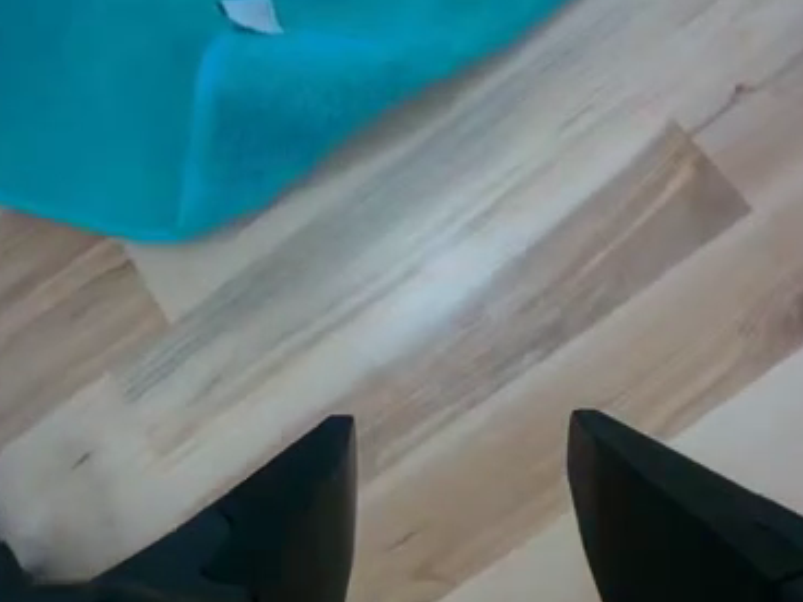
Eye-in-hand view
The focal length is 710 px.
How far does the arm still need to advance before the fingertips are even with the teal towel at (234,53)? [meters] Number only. 0.148
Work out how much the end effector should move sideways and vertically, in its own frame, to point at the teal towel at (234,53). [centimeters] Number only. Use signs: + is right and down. [-6.2, -5.9]
